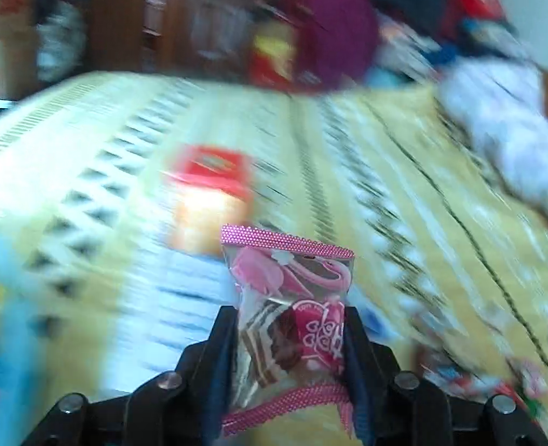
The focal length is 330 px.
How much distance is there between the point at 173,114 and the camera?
0.821m

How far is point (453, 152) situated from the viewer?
3.145 feet

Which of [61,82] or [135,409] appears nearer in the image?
[135,409]

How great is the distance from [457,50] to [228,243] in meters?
1.730

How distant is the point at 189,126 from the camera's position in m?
0.772

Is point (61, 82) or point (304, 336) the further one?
point (61, 82)

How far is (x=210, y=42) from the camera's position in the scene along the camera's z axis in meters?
1.734

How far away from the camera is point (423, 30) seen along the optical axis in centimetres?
130.0

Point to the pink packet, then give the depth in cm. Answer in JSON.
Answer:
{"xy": [288, 311], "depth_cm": 10.0}

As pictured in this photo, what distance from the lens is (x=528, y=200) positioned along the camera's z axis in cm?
68.0

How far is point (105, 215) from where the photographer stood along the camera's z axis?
0.451 metres

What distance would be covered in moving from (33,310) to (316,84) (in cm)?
151.3

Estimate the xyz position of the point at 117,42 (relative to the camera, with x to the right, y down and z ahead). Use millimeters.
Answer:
(-1134, -1313, 1949)

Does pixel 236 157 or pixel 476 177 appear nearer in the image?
pixel 236 157

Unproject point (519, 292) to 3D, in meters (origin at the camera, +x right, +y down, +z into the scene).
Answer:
(0.452, 0.123, 0.480)

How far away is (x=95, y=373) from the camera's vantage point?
26.2cm

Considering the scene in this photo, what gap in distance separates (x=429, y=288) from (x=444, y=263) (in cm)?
8.9

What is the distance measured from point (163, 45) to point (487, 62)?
175.2cm
